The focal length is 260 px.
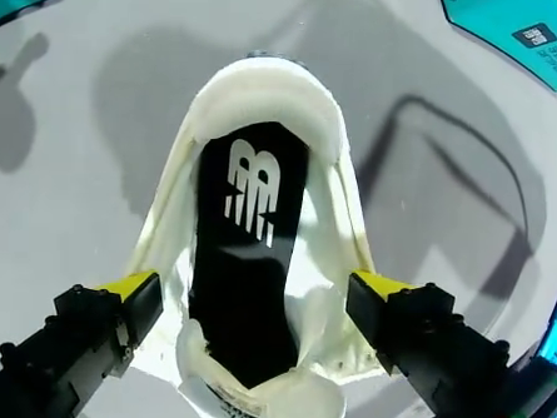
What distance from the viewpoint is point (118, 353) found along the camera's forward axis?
0.07 m

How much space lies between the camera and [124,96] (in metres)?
0.16

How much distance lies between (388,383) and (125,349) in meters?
0.32

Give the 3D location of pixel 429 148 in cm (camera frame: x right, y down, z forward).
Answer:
(13.8, -5.1, 20.8)

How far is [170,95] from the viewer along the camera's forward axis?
0.17 meters

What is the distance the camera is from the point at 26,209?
0.16 meters

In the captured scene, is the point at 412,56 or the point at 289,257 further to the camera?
the point at 412,56

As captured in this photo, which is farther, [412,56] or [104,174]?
[412,56]

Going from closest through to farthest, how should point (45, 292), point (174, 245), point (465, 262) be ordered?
1. point (174, 245)
2. point (45, 292)
3. point (465, 262)

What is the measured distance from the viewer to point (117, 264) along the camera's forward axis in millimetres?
182

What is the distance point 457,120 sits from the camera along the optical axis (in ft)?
0.69

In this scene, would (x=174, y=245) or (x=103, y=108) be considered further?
(x=103, y=108)

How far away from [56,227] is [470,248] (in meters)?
0.41

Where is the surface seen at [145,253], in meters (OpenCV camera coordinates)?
(-0.055, 0.020, 0.101)

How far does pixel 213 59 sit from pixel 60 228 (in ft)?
0.61

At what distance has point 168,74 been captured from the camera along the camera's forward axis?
16.3 cm

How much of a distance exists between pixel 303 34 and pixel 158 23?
0.12 m

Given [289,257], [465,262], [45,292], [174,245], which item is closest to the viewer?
[174,245]

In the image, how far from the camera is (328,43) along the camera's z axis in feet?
0.58

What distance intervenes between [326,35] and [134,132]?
16.6cm

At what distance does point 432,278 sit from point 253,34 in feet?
0.91

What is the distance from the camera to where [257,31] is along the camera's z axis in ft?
0.55

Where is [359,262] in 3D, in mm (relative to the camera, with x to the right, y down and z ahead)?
(37, 24, 114)
